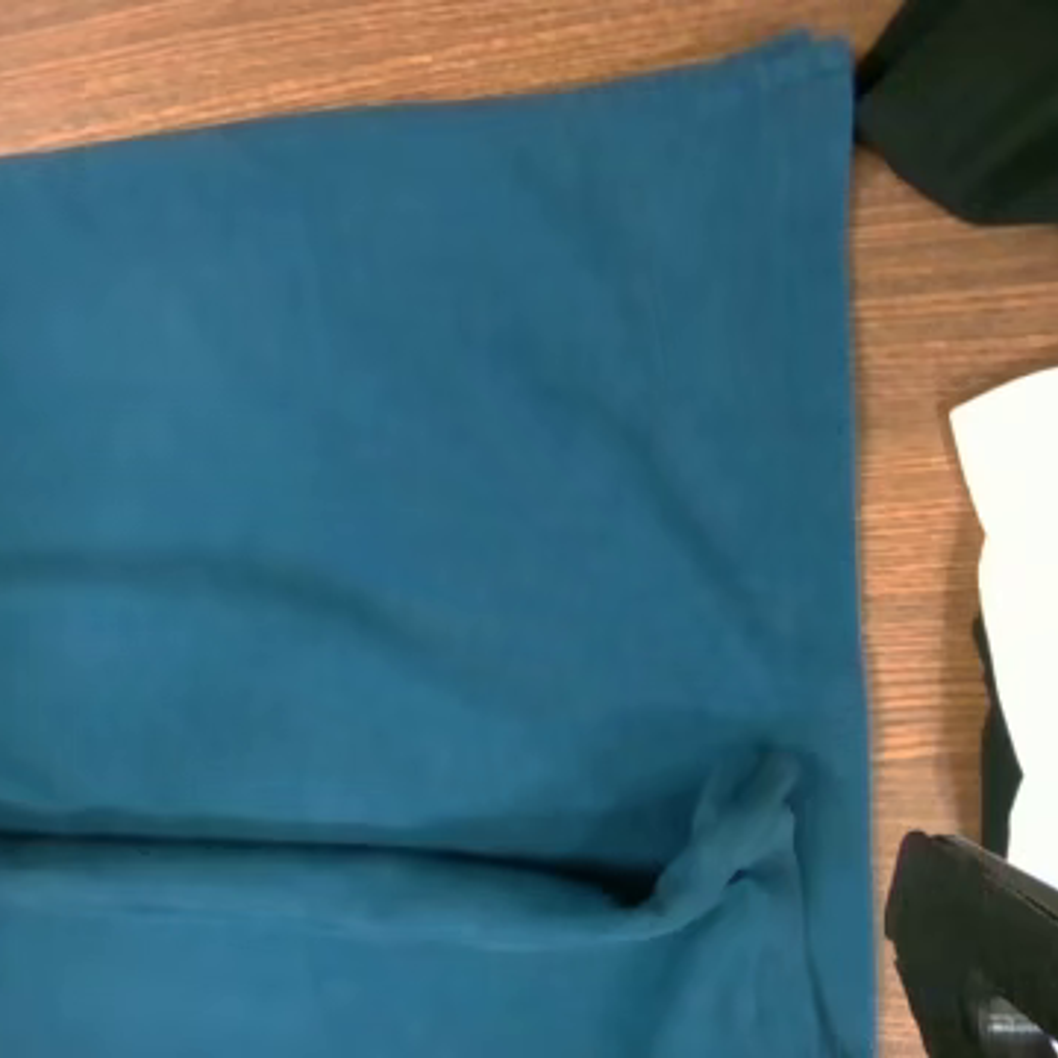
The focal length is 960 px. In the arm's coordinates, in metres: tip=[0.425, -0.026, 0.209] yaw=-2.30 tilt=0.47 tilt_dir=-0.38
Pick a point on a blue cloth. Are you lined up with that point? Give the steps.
Blue cloth: at (189, 509)
Spot straight below the gripper: (572, 645)
Offset right in the picture ≈ -0.136 m
Offset up in the picture ≈ 0.044 m
Picture right, in the arm's axes = (cos(yaw), sin(yaw)) = (cos(-2.30), sin(-2.30)) = (-0.666, -0.746)
Picture up, in the arm's axes = (-sin(yaw), cos(yaw)) = (0.746, -0.666)
Move = offset right × picture right + offset up × picture up = -0.136 × (-0.666, -0.746) + 0.044 × (0.746, -0.666) = (0.123, 0.072) m
Goal = tip + move = (0.425, -0.026) + (0.123, 0.072) = (0.548, 0.046) m
Length of the move = √(0.123² + 0.072²) = 0.143 m
Lined up (within 0.02 m)? 0.143 ≥ 0.02, so no
